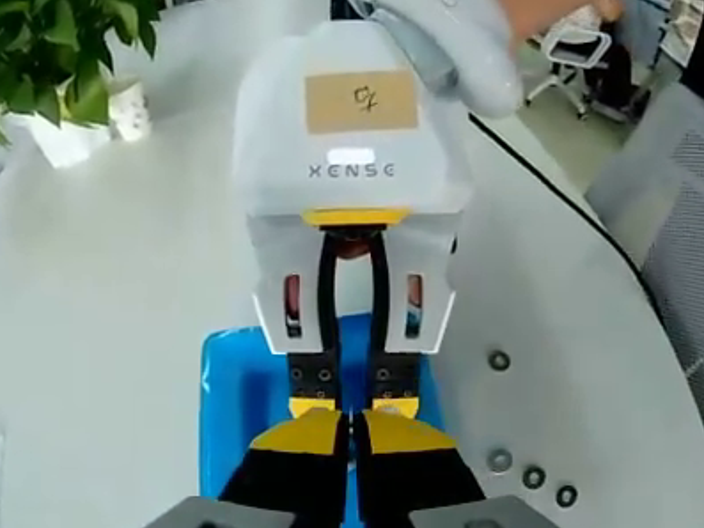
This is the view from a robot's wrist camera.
<question>Between pixel x=27, y=248 and pixel x=160, y=401, how far is it in centimetres? A rough figure will do.</question>
<answer>29</answer>
<question>Can you see whether pixel x=116, y=23 or pixel x=160, y=401 is farther from the camera?</question>
<answer>pixel x=116, y=23</answer>
<question>Check if pixel x=642, y=318 is closer to camera than pixel x=27, y=248. Reply YES or NO.</question>
<answer>YES</answer>
<question>quick check: pixel x=265, y=302 or pixel x=52, y=186 closer to cam?</question>
<answer>pixel x=265, y=302</answer>
<question>What depth does the camera see pixel x=410, y=289 at in centimetres? A rough figure will do.</question>
<answer>15</answer>
